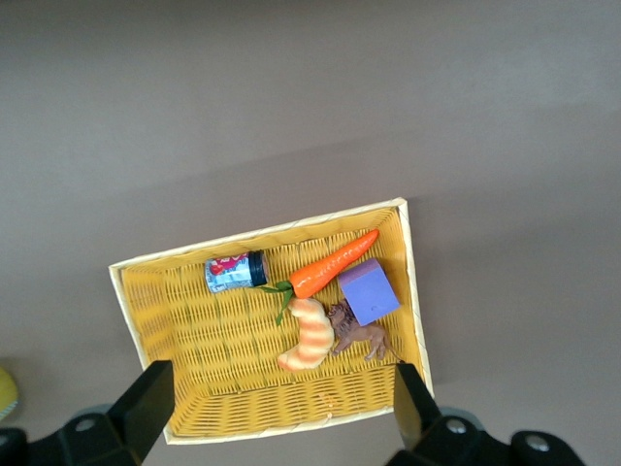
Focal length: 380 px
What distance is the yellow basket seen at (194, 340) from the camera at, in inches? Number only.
22.1
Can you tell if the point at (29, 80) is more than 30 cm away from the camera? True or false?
true
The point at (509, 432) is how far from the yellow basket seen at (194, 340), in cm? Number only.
51.5
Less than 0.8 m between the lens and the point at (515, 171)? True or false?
true
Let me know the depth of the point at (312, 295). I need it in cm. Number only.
54.8
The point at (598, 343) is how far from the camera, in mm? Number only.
564
